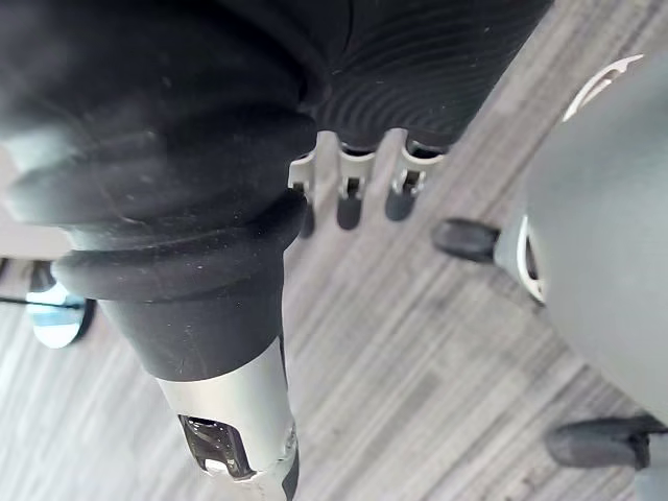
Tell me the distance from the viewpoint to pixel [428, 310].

Somewhere near 21 inches.

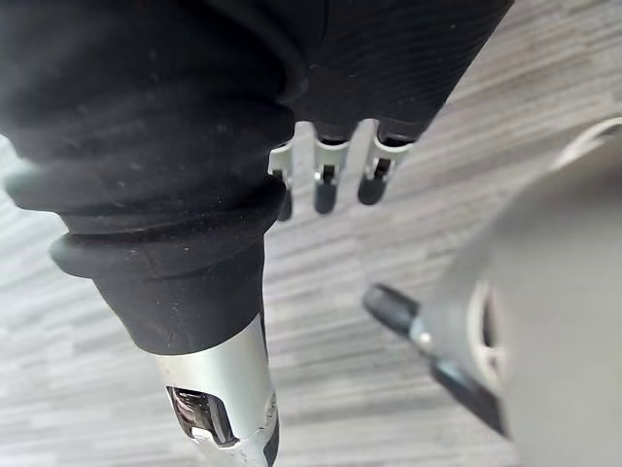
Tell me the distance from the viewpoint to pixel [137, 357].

Somewhere near 27 inches.

